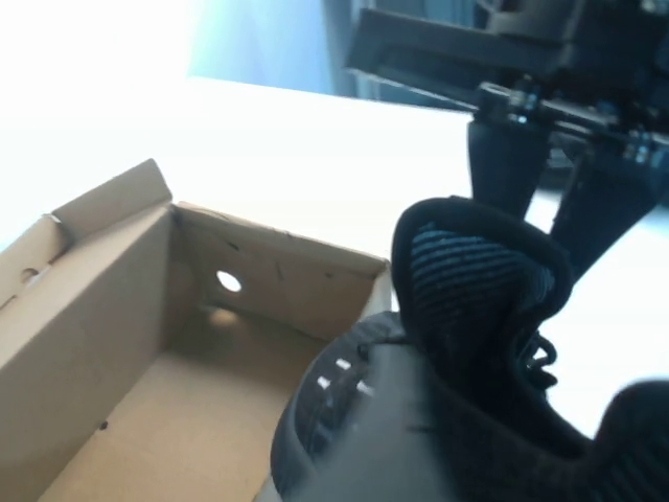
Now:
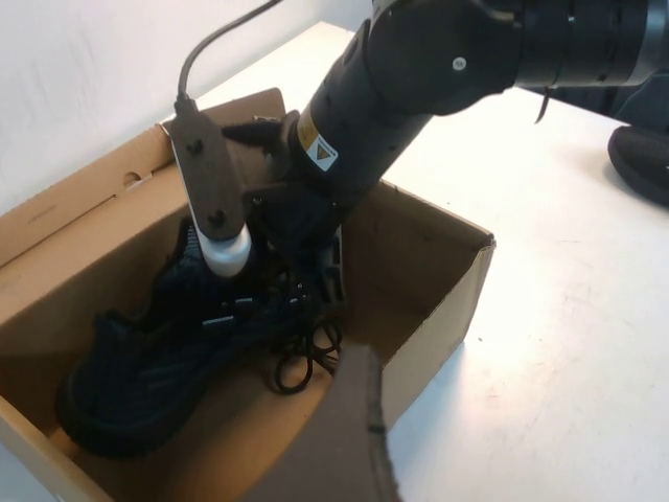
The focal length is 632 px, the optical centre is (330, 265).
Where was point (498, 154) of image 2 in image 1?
[389, 174]
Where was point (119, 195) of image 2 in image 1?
[20, 294]
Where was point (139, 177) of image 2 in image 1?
[36, 271]
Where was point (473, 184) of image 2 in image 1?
[370, 208]
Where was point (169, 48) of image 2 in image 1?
[44, 136]
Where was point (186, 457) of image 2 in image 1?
out of view
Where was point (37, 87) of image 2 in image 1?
out of view
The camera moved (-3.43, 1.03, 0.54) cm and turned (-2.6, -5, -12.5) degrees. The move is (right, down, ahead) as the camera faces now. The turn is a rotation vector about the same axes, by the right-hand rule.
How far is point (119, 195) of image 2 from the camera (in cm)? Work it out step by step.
In image 1: (20, 294)
Lens distortion: small
Corrected for the turn = (20, 294) rotated by (2.6, 5, 12.5) degrees = (89, 206)
Parallax in x = 89 - 119 = -30 px
Pixels from centre = 89 - 330 = -241 px
Depth = (focal length · move right - pixels from centre · move ahead) / parallax = (632 · (-3.43) - (-241) · 0.54) / (-30) = (-2167.76 - (-130.14)) / (-30) = -2037.62 / (-30) = 67.9 cm
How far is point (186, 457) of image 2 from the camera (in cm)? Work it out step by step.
In image 1: out of view, so can't triangulate
Estimated depth ≈ 48.2 cm
